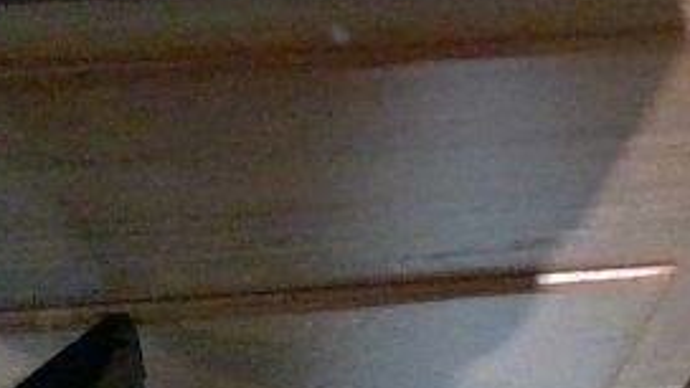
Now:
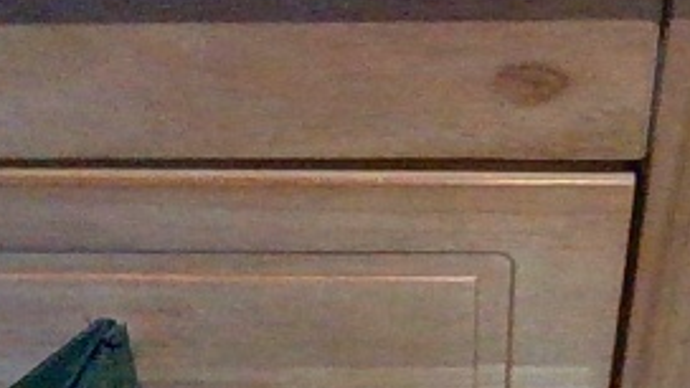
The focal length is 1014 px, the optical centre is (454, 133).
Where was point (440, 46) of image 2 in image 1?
out of view
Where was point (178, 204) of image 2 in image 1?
out of view
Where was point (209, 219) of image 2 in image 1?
out of view
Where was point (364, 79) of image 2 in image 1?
out of view
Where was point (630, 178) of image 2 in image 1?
out of view
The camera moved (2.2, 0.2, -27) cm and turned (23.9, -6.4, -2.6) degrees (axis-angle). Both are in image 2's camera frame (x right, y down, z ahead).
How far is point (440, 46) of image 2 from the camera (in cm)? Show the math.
Match in image 1: out of view, so can't triangulate
Depth ≈ 30.7 cm
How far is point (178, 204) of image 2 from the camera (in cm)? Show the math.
Match in image 1: out of view, so can't triangulate
Depth ≈ 33.8 cm
